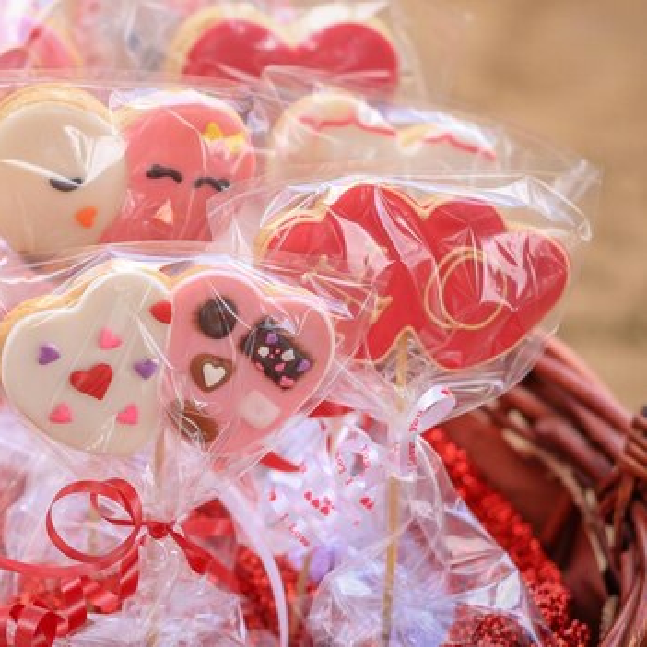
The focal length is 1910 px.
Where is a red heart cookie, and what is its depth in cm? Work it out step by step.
Pixel: (434, 270)
Edges: (279, 222), (552, 306)
Size in pixels = sqrt((552 - 279)**2 + (306 - 222)**2) = 286 px
Real size ~ 8.5 cm
Distance from the camera = focal length * real size / size in pixels = 1910 * 8.5 / 286 = 56.8 cm
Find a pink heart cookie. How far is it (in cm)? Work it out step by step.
Pixel: (242, 358)
Edges: (222, 454), (257, 284)
Size in pixels = sqrt((257 - 222)**2 + (454 - 284)**2) = 174 px
Real size ~ 4.9 cm
Distance from the camera = focal length * real size / size in pixels = 1910 * 4.9 / 174 = 53.8 cm
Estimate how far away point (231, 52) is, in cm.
67.3
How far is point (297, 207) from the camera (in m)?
0.57
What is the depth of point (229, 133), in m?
0.60
